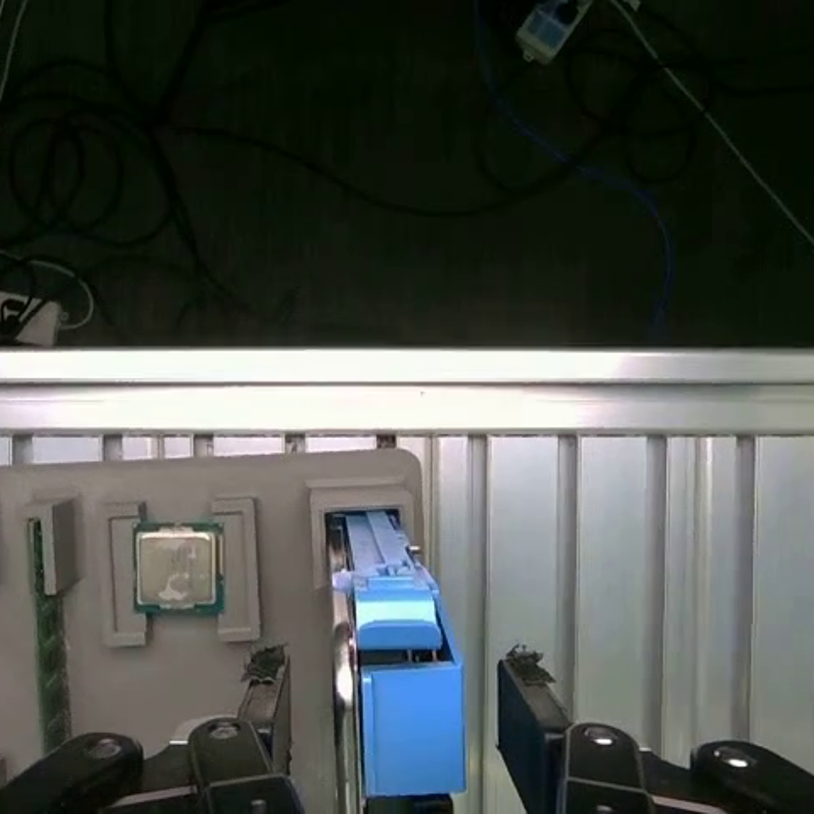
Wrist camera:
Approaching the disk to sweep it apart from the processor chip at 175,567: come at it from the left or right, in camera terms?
Left.

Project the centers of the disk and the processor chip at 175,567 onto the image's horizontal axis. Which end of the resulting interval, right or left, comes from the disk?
Right.

